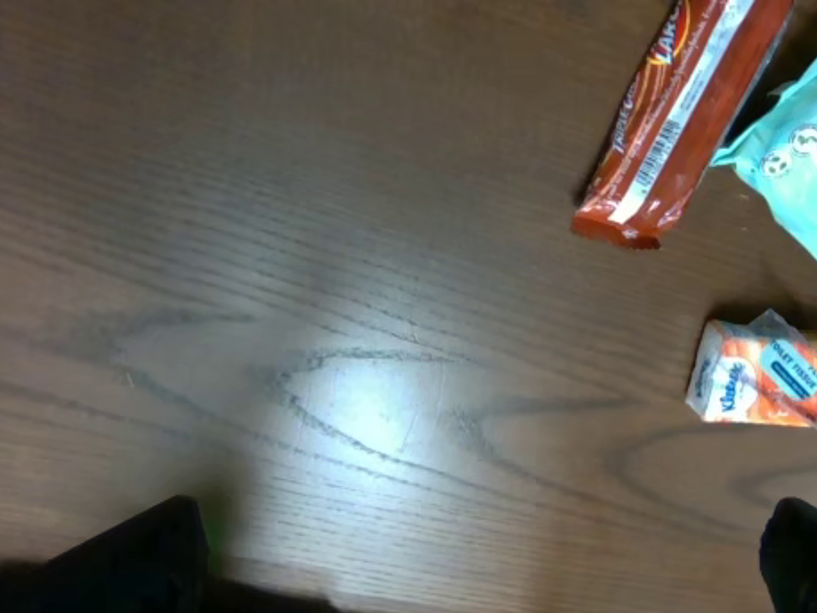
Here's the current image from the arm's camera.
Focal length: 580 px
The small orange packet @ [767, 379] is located 26.8 centimetres from the end effector's fingertips.
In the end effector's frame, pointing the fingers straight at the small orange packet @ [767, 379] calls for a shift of 15.5 centimetres to the right and 9.3 centimetres down.
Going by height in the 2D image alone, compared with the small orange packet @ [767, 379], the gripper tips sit lower.
